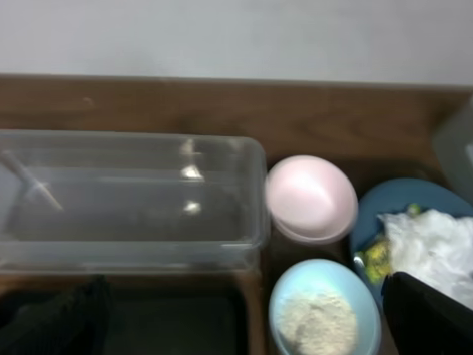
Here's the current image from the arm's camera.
left or right of the jaws: the dark blue plate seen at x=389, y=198
Reply in plain English.
Answer: It's right for the dark blue plate.
Give the horizontal offset in the image from the fingertips to the light-blue bowl seen at x=316, y=275. Report lengths in cm. Reply in plain English.
Answer: Roughly 8.5 cm to the right for the light-blue bowl seen at x=316, y=275.
In the approach direction, what's the distance between the fingertips and the dark blue plate (cm)? Reply in plain English.
Answer: Approx. 33.3 cm.
How far in front of the end effector tip, along its axis, is the light-blue bowl seen at x=316, y=275 (cm)? Reply in plain English.
Answer: About 23.1 cm along the axis.
